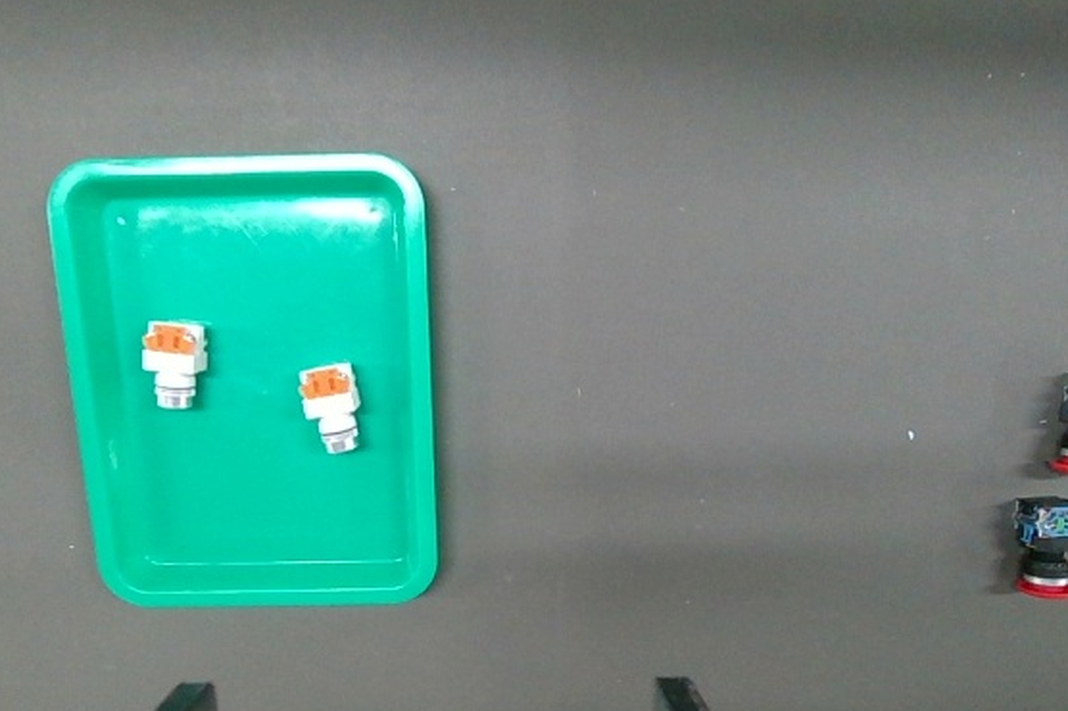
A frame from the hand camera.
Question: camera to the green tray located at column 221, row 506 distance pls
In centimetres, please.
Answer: It's roughly 59.2 cm from the lens.

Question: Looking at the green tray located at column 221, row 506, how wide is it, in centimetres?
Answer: It's about 26.5 cm across.

